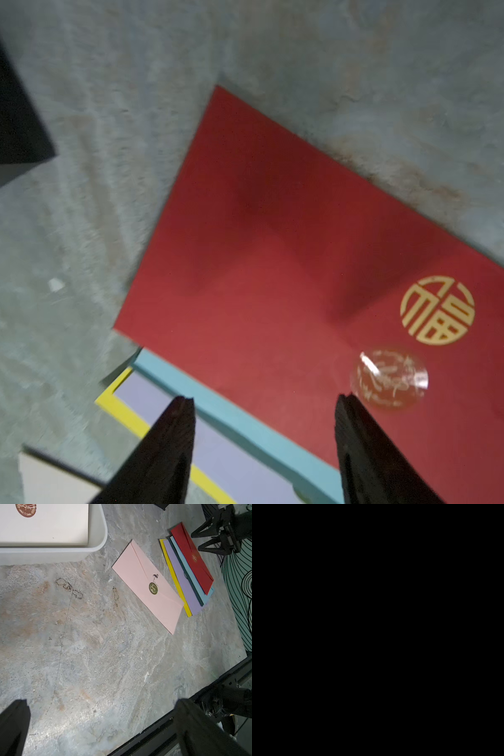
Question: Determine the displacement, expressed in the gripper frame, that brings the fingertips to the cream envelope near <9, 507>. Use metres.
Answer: 0.131 to the left / 0.100 up / 0.214 forward

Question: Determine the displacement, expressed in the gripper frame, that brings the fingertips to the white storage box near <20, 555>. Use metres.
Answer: 0.113 to the left / 0.044 up / 0.179 forward

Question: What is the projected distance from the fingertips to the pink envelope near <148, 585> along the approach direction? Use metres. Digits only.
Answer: 0.337

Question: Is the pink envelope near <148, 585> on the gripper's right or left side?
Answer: right

